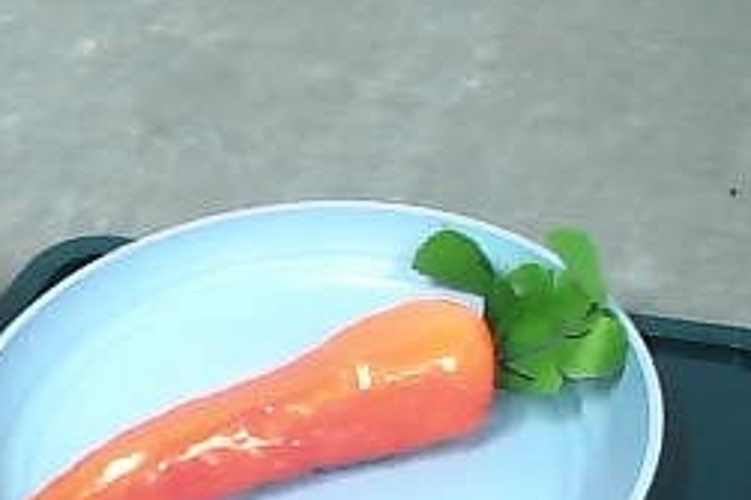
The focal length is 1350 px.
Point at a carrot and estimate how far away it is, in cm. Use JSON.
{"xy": [402, 381], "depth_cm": 36.8}
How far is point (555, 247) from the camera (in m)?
0.38
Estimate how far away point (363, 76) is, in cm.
57.3
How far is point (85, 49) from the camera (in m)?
0.62
